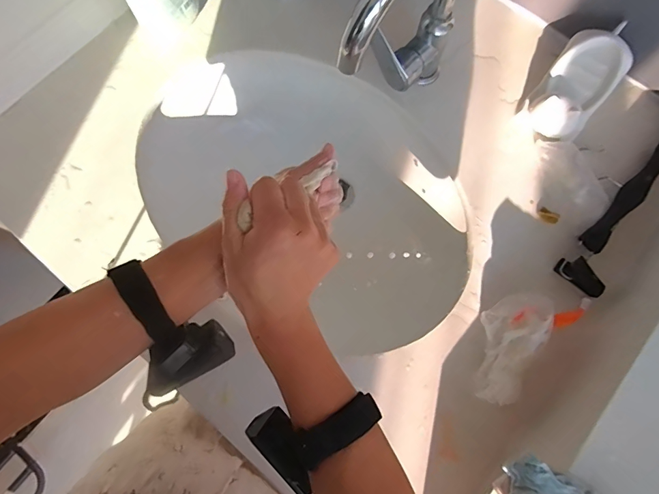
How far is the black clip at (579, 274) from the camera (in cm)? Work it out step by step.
Opposite edges: (560, 259), (604, 291)
Actual size: about 6.4 cm
Size in the image = sqrt((604 - 560)^2 + (291 - 259)^2) = 54 px
Focal length: about 390 px
Distance from the camera = focal length * actual size / size in the image = 390 * 6.4 / 54 = 46.2 cm
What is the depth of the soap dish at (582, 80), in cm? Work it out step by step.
Opposite edges: (627, 20), (535, 136)
Actual size: about 18.9 cm
Size in the image = sqrt((627 - 535)^2 + (136 - 20)^2) = 148 px
Distance from the camera = focal length * actual size / size in the image = 390 * 18.9 / 148 = 49.8 cm
